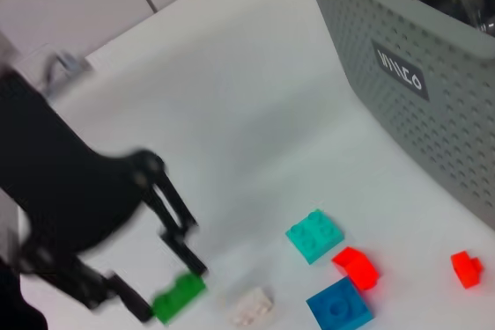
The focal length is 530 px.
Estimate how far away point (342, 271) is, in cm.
35.8
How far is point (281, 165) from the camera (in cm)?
45.4
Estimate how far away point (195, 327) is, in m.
0.385
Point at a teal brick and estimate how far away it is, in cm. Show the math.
Pixel: (314, 236)
Edge pixels: (298, 248), (333, 221)
Span in the image = sqrt((333 - 298)**2 + (248 - 221)**2) = 44 px
Real span ~ 3.2 cm
Distance = focal length * real span / span in the image = 530 * 3.2 / 44 = 38.5 cm
